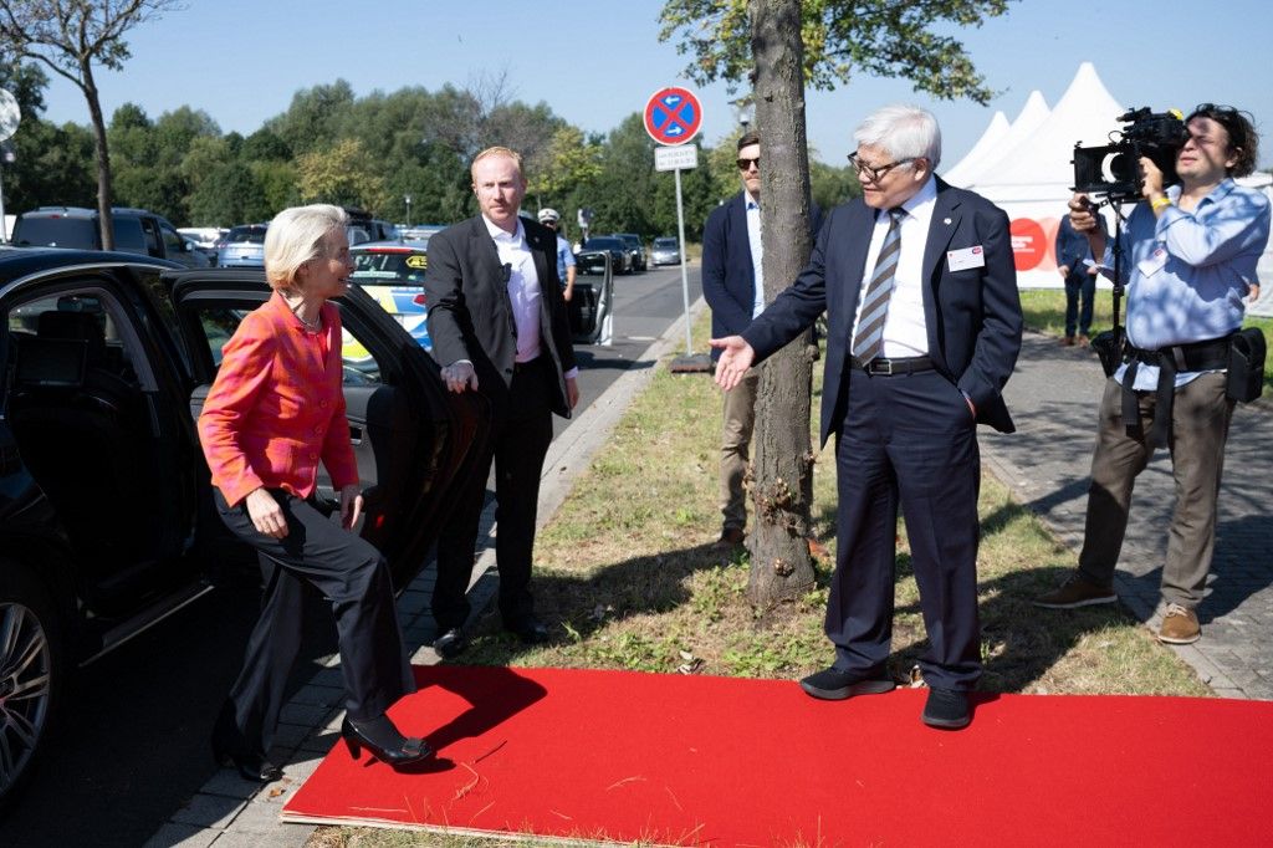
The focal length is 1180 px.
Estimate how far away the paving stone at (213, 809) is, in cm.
361.9
